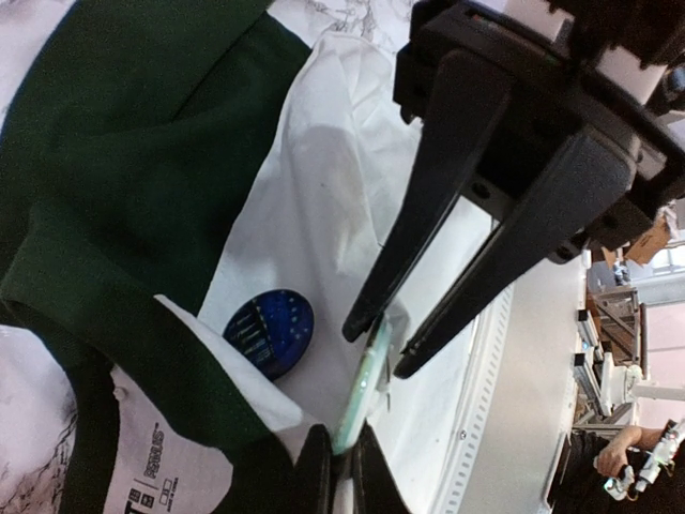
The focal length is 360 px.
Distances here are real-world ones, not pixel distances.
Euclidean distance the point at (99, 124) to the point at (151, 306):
10.4 centimeters
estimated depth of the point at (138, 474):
11.8 centimeters
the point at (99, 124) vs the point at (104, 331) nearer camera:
The point at (104, 331)
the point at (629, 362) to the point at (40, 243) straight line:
349.2 centimeters
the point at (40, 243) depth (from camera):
10.2 centimeters
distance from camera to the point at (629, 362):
229.8 centimeters
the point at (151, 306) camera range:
11.0 centimeters
